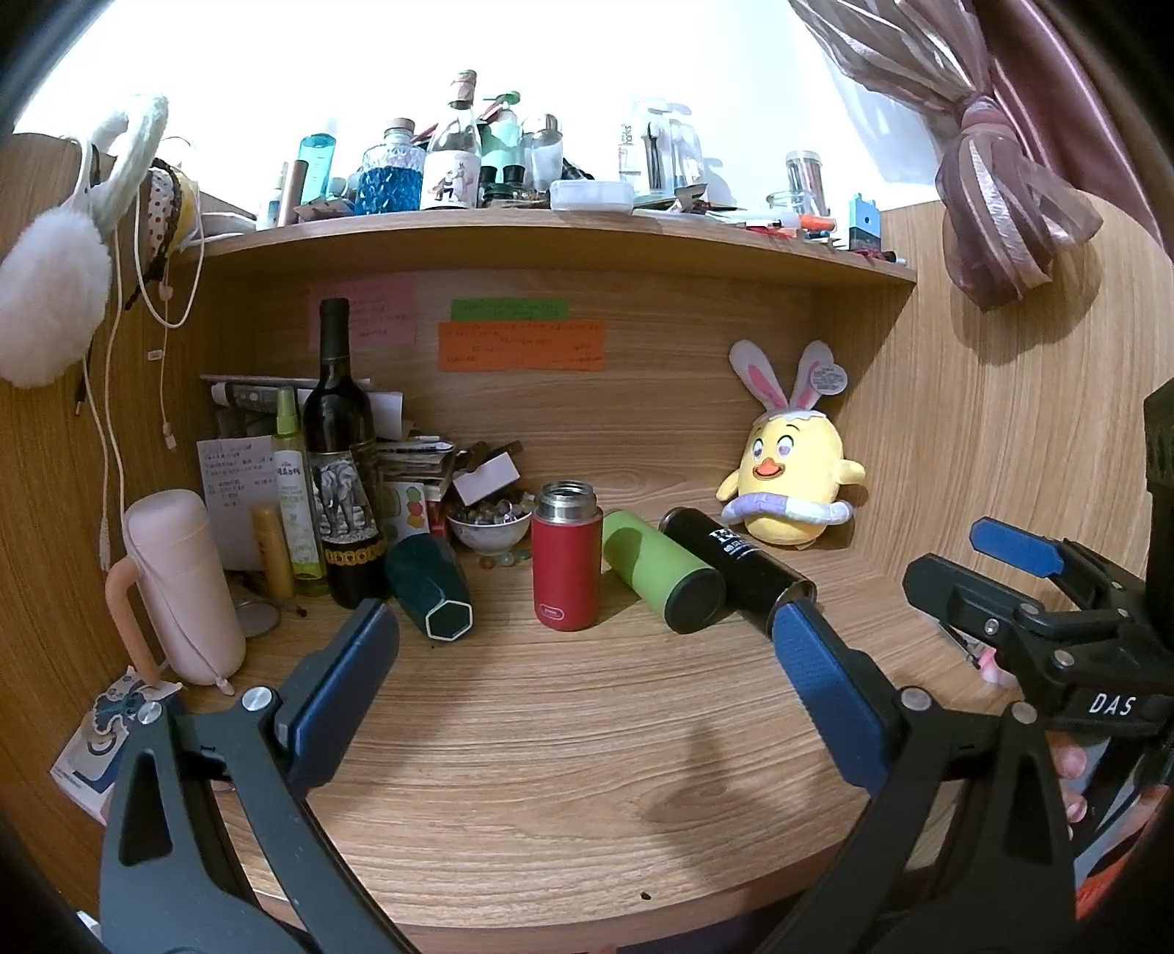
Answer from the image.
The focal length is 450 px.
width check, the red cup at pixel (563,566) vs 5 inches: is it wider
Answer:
nope
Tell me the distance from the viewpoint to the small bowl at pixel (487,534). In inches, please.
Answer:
Around 19.5 inches.
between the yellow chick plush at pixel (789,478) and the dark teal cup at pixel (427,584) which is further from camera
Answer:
Farther: the yellow chick plush
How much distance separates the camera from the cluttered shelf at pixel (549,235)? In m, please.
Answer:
That's 0.349 metres.
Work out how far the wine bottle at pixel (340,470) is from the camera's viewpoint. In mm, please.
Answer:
357 millimetres from the camera.
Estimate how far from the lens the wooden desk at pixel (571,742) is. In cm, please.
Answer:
That's 26.6 centimetres.
